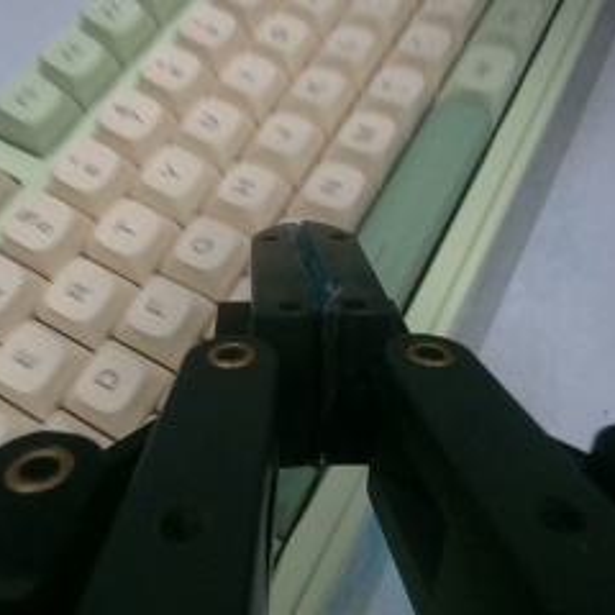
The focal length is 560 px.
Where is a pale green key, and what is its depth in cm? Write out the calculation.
Location: (78, 67)
Edge pixels: (53, 41), (102, 90)
Apparent size = √((102 - 53)² + (90 - 41)²) = 69 px
Actual size ≈ 1.9 cm
Depth = focal length · actual size / apparent size = 560 · 1.9 / 69 = 15.4 cm
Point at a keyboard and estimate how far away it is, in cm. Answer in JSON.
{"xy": [203, 121], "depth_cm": 14.7}
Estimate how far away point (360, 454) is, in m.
0.085
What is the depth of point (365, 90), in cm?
15.3
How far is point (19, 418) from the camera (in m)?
0.116
